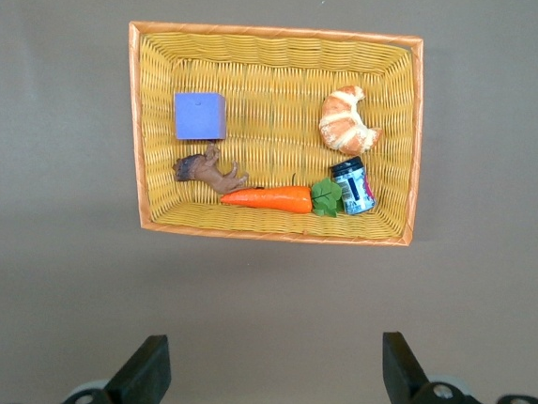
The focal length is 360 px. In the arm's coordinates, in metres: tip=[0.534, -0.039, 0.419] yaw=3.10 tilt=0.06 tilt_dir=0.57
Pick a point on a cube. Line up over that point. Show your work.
Cube: pixel (200, 117)
Spot straight below the gripper: (303, 208)
Offset right in the picture ~ -0.140 m
Offset up in the picture ~ 0.131 m
Picture right, in the arm's axes = (cos(yaw), sin(yaw)) = (cos(3.10), sin(3.10)) = (-0.999, 0.042)
Picture up, in the arm's axes = (-sin(yaw), cos(yaw)) = (-0.042, -0.999)
Move = offset right * picture right + offset up * picture up = -0.140 * (-0.999, 0.042) + 0.131 * (-0.042, -0.999) = (0.134, -0.137) m
Goal = tip + move = (0.534, -0.039) + (0.134, -0.137) = (0.668, -0.176) m
Distance to move = sqrt(0.134**2 + (-0.137)**2) = 0.192 m
Lined up to begin with (within 0.02 m)? 0.192 >= 0.02, so no
